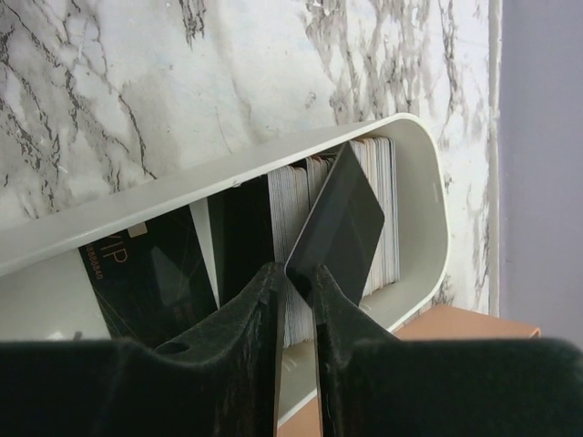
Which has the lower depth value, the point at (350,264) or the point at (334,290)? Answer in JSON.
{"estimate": "point at (334,290)"}
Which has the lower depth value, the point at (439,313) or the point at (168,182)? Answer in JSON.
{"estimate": "point at (168,182)"}
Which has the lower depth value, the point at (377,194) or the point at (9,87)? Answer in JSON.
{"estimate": "point at (9,87)"}
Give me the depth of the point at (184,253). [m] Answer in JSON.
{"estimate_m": 0.21}
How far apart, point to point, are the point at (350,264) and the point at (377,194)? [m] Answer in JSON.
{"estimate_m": 0.05}
